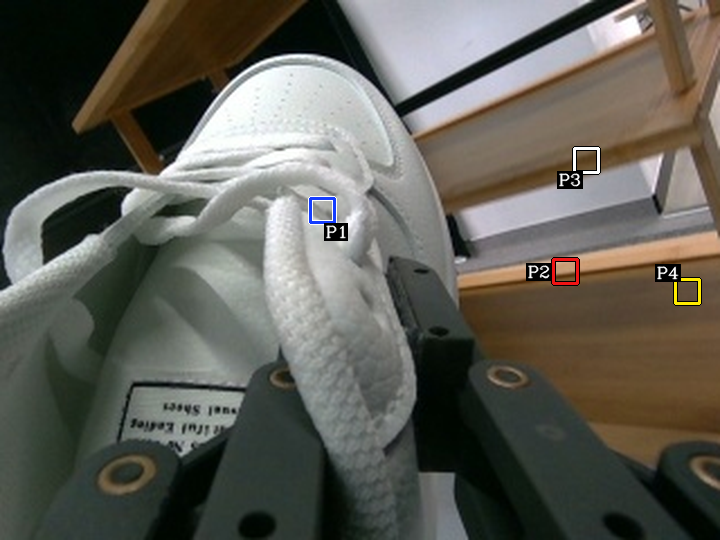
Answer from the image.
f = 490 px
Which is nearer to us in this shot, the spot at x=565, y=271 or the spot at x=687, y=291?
The spot at x=687, y=291.
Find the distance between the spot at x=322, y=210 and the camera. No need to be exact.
11 centimeters.
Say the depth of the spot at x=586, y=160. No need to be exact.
22 centimeters.
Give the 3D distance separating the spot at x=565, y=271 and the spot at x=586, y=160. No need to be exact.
30 centimeters.
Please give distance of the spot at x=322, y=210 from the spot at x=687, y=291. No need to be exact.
38 centimeters.
